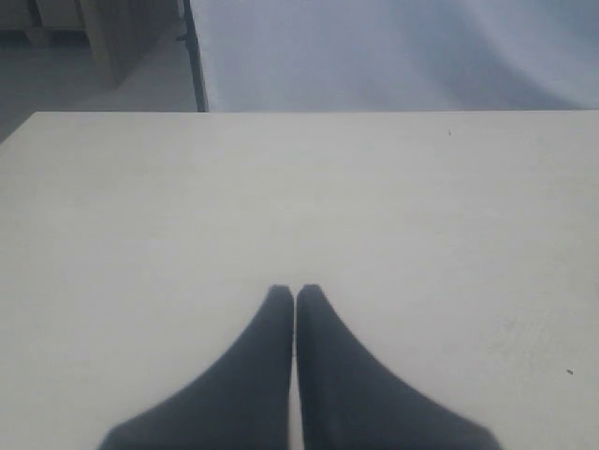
The estimated depth of the point at (39, 123) from the camera is 63.1 centimetres.
The estimated depth of the point at (469, 83) from the camera is 86.5 centimetres.
The estimated depth of the point at (408, 232) from the camera is 43.1 centimetres.
The estimated depth of the point at (38, 68) from the camera is 263.4 centimetres.
